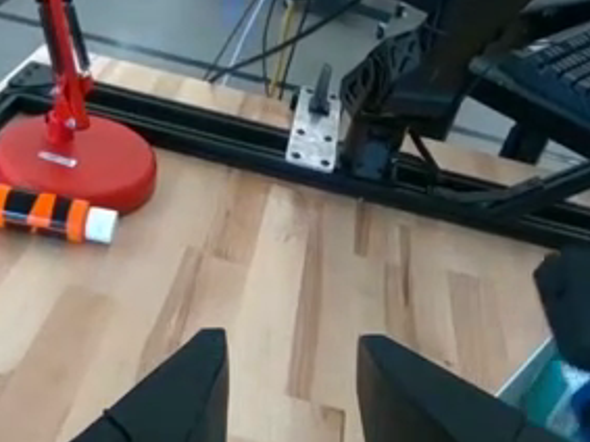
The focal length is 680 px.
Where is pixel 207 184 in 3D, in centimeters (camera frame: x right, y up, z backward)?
(-8.6, 3.5, -65.0)

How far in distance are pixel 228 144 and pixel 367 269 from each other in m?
0.196

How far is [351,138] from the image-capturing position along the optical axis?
0.678 metres

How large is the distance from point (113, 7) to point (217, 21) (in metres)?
0.509

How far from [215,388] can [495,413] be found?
3.3 cm

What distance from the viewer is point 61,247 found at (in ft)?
1.723

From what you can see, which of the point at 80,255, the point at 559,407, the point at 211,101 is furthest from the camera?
the point at 211,101

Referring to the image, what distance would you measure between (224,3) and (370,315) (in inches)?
129.88

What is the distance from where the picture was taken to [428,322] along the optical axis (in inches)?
22.28

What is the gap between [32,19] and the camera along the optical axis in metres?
2.826

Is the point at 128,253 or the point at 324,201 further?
the point at 324,201

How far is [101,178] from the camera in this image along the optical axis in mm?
572

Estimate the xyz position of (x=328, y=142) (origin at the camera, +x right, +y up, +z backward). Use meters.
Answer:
(0.033, 0.082, -0.719)

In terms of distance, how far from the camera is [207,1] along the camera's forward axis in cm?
355.5

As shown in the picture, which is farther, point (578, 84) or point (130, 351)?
point (578, 84)

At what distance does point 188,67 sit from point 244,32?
58.5 cm

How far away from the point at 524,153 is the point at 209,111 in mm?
443

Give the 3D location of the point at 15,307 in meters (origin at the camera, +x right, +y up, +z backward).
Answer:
(-0.199, -0.061, -0.462)

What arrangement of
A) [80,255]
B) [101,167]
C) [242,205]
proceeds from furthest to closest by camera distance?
[242,205] → [101,167] → [80,255]

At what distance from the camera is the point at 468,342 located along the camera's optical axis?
0.559 metres

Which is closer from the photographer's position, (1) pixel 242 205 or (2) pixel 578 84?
(1) pixel 242 205

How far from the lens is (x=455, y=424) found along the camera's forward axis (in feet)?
0.245

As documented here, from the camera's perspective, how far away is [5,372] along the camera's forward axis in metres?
0.417
